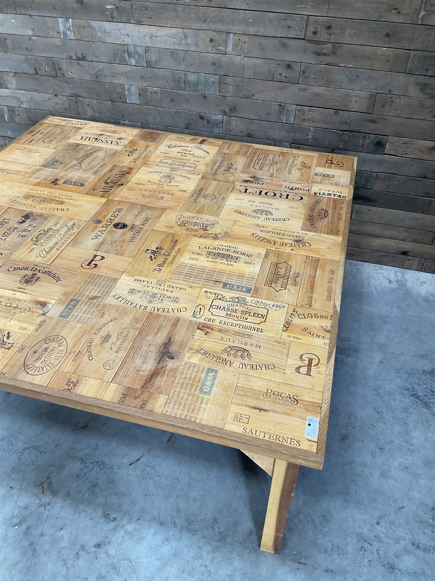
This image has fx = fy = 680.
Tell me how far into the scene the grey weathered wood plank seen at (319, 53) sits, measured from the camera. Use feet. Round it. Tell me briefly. Depth: 14 feet.
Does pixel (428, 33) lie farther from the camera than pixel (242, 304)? Yes.
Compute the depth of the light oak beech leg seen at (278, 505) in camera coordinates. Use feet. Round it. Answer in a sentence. Its depth is about 10 feet.
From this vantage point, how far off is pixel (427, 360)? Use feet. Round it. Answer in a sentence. It's 14 feet away.
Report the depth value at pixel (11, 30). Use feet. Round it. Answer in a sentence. That's 15 feet.
